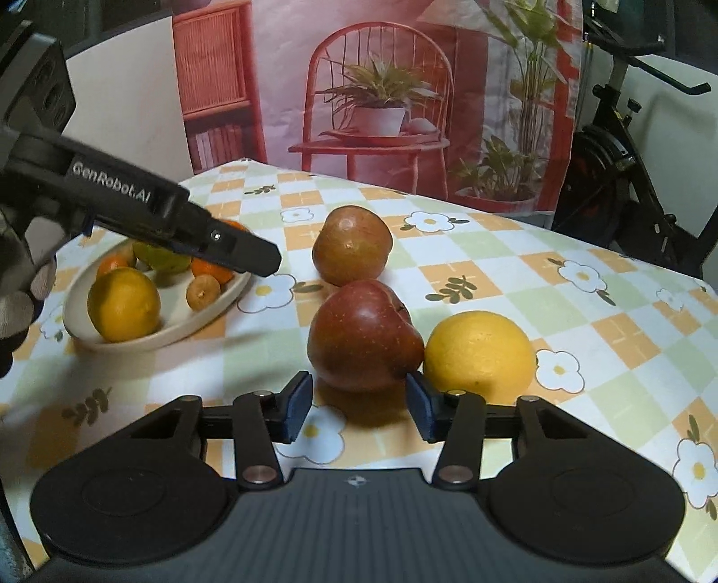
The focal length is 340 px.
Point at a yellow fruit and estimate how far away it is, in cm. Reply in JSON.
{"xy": [479, 353], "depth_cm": 14.7}
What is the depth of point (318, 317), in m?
0.144
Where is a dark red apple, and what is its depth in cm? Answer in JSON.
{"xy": [362, 345], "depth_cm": 13.3}
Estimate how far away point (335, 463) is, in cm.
15.3
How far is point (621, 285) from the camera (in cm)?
26.5
